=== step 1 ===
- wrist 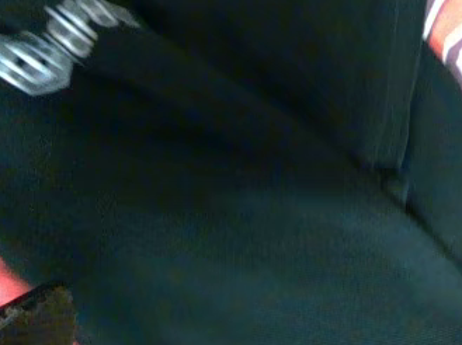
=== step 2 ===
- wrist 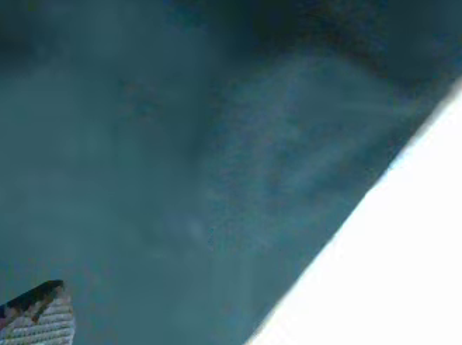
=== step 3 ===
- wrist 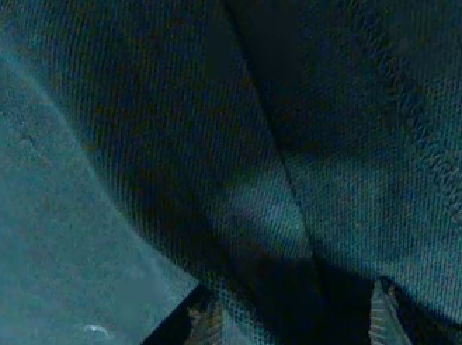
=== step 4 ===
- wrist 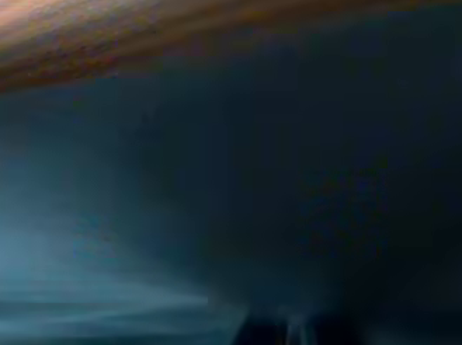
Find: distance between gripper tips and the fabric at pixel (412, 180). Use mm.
41
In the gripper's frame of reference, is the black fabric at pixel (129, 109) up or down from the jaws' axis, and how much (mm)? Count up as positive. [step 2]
18
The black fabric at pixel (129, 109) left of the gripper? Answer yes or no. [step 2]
Yes
